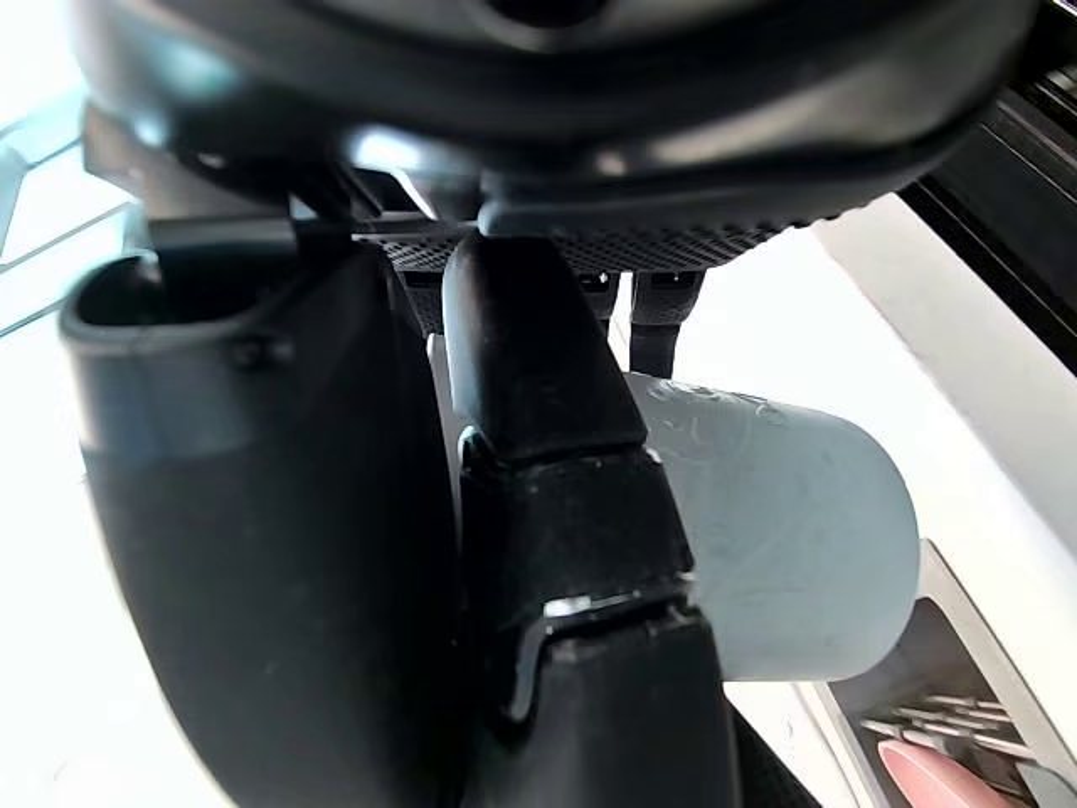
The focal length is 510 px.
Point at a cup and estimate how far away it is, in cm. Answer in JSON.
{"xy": [791, 539], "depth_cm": 9.4}
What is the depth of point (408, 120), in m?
0.045
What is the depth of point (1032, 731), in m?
0.218
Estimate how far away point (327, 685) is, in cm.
5.1
